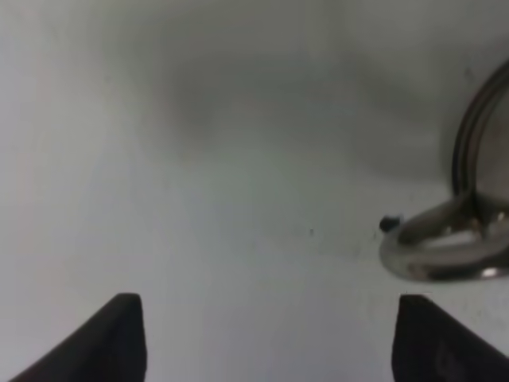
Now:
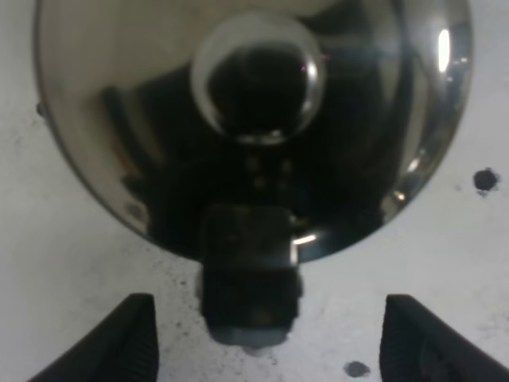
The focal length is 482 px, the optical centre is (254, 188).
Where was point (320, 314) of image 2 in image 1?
out of view
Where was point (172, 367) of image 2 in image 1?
out of view
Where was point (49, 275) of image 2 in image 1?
[360, 370]
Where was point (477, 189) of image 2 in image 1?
out of view
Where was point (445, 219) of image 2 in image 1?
out of view
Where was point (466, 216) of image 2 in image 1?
out of view
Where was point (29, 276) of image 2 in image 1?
[341, 369]
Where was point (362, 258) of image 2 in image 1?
out of view
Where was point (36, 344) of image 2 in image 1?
out of view
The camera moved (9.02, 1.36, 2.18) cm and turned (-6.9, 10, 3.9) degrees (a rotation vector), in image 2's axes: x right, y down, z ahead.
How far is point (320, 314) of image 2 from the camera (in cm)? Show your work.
Same point in image 1: out of view, so can't triangulate
Estimated depth: about 19.2 cm
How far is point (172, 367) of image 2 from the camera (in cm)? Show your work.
Same point in image 1: out of view, so can't triangulate
Estimated depth: about 19.8 cm
